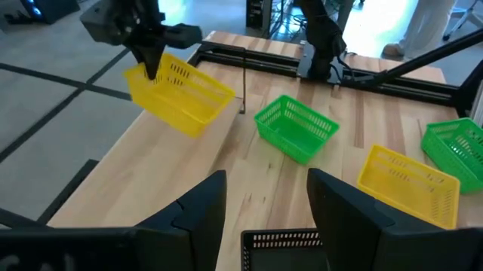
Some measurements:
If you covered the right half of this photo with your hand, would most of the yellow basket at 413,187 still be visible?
no
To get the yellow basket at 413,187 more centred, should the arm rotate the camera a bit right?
yes
